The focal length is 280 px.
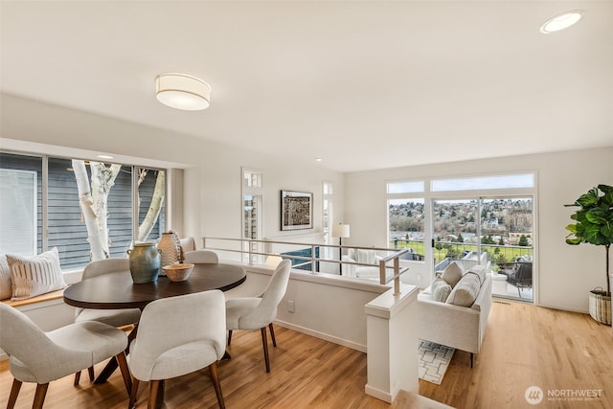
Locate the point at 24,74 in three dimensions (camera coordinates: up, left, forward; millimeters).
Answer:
(988, 2139, 2096)

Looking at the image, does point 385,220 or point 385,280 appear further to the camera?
point 385,220

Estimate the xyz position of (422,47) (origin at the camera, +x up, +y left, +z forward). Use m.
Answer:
(1.00, -0.74, 1.76)

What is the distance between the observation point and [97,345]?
1.67 m

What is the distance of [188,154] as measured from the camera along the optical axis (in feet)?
12.5

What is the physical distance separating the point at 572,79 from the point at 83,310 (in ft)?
14.4

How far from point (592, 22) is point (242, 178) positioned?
4.03 m

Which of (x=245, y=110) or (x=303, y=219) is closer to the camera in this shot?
(x=245, y=110)

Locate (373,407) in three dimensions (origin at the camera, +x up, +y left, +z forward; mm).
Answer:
(-1381, -453, 1880)

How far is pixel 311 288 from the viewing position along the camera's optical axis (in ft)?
9.57

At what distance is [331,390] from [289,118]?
103 inches

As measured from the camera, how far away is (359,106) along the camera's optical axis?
9.08 feet

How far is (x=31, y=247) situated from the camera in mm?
3053

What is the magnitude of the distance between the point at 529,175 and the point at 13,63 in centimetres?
682

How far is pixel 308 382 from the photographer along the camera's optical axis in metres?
2.16

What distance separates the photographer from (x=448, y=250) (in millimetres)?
5816

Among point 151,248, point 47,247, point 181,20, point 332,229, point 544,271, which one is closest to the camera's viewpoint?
point 181,20

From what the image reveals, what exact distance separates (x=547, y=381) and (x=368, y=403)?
2023 millimetres

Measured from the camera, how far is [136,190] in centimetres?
386

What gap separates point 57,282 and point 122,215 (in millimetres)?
1053

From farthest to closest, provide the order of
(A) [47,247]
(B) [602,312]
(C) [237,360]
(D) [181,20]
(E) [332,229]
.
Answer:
(E) [332,229] → (B) [602,312] → (A) [47,247] → (C) [237,360] → (D) [181,20]

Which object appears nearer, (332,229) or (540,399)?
(540,399)

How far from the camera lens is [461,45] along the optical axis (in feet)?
5.72
